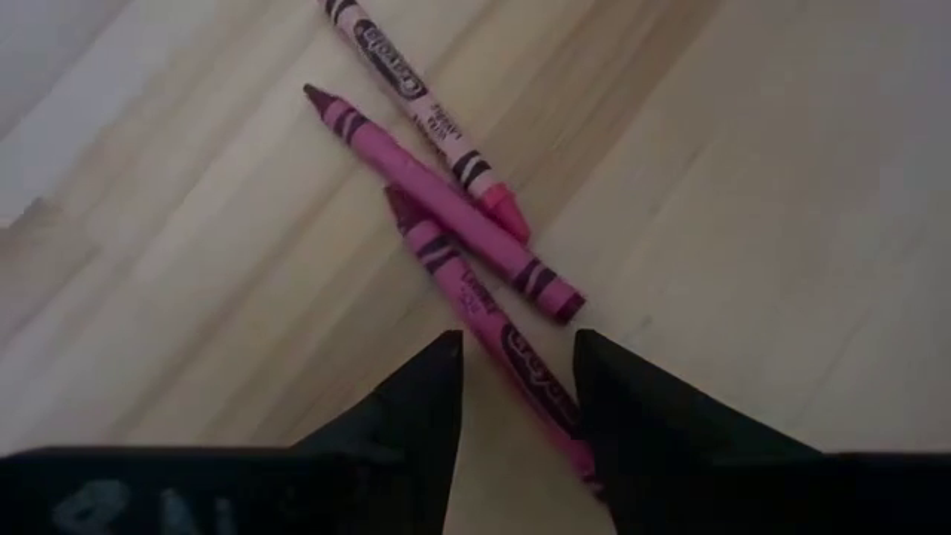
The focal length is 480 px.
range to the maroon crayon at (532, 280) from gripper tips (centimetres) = 1.8
